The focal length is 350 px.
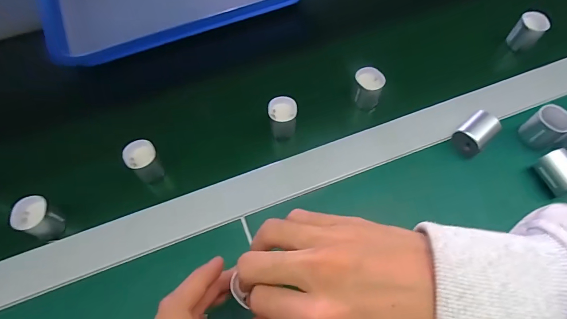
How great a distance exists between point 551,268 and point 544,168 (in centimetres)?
21.5

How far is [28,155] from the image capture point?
124.3cm

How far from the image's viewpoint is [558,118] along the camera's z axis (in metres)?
0.336

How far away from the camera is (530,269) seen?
0.526 feet

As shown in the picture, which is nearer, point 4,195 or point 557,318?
point 557,318

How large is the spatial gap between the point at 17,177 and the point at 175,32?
1147mm

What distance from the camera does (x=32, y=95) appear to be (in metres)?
1.244

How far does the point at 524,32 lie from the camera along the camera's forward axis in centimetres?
41.0

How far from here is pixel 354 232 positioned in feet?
0.605

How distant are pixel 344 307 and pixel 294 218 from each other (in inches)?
2.52

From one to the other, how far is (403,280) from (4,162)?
4.573 feet

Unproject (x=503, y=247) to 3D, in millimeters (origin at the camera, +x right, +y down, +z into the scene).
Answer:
(104, 42, 167)

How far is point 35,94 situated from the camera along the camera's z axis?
1257 millimetres

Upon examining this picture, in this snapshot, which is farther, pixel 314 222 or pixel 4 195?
pixel 4 195

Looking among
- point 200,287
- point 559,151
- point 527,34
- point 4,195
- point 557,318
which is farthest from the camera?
point 4,195

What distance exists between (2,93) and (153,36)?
106.6 cm

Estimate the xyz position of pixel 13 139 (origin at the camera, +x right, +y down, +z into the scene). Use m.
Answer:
(-0.913, -0.067, 1.180)

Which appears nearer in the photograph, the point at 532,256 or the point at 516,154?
the point at 532,256

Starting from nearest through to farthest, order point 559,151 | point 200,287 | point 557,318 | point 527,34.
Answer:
point 557,318 → point 200,287 → point 559,151 → point 527,34

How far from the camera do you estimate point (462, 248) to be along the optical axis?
16.8 centimetres

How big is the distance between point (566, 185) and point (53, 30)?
554 millimetres

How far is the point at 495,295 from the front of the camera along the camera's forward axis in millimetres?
157

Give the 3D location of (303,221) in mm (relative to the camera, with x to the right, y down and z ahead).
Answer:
(12, 37, 207)
